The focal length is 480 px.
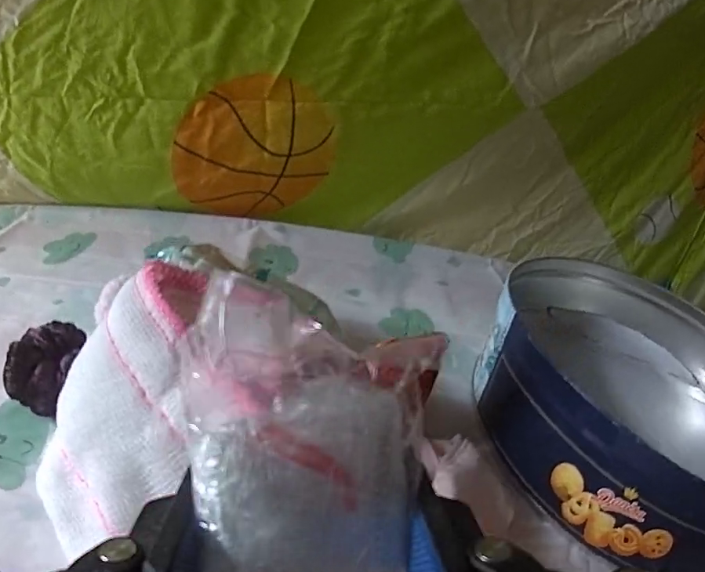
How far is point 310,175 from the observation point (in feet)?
1.45

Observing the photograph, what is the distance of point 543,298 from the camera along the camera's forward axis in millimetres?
386

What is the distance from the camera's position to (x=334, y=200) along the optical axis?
466 mm

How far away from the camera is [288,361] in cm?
10.1

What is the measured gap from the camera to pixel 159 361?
18.2 centimetres

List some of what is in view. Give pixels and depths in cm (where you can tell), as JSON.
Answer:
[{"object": "round blue tin", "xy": [626, 486], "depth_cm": 18.1}, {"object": "pale pink cloth", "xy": [465, 470], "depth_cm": 20.3}, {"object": "clear plastic bag", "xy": [300, 462]}]

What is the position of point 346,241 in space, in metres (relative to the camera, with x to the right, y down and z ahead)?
(-0.006, -0.043, 0.469)

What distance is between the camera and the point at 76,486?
0.515 feet

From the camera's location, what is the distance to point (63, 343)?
22.6 centimetres

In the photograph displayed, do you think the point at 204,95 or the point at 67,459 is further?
the point at 204,95

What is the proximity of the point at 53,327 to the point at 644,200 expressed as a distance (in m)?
0.58

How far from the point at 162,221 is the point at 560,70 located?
1.345ft

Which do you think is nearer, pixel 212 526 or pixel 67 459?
pixel 212 526

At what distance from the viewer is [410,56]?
379mm

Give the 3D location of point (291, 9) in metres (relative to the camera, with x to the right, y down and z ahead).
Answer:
(-0.044, -0.230, 0.348)

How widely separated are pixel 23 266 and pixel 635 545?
18.45 inches

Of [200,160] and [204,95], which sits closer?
[204,95]

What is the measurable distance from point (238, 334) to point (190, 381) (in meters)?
0.01
